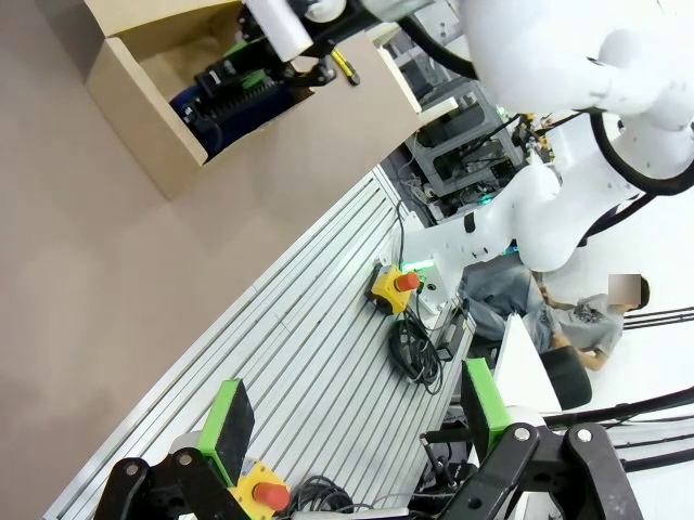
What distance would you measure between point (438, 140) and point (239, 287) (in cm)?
222.0

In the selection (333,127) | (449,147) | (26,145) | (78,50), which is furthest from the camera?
(449,147)

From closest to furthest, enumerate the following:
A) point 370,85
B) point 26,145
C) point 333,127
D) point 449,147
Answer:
point 26,145
point 333,127
point 370,85
point 449,147

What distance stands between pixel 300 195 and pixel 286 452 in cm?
40.3

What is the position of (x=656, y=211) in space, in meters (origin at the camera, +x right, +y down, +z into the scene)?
(2.664, -0.468, 2.624)

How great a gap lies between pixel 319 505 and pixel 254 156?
55.0 centimetres

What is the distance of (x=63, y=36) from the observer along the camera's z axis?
32.9 cm

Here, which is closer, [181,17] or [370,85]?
[181,17]

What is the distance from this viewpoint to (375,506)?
2.223 feet

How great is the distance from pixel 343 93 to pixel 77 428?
69.5 cm

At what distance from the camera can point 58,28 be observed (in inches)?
12.73

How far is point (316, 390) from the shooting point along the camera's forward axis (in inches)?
25.95

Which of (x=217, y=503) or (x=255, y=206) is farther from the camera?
(x=255, y=206)

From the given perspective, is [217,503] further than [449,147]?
No

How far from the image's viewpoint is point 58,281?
300 millimetres

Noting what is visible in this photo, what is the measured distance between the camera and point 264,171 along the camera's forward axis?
0.53 m

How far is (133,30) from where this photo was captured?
0.33 meters

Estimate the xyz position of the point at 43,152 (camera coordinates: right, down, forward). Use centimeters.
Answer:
(-31.0, -11.7, 30.6)

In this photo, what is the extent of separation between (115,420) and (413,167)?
2.47 meters

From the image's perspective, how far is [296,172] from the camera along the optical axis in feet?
1.88

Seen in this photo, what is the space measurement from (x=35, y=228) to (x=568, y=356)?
1723 millimetres

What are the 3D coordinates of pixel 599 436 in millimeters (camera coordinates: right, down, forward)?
(70, 47, 86)

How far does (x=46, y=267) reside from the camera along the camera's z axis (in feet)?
0.96
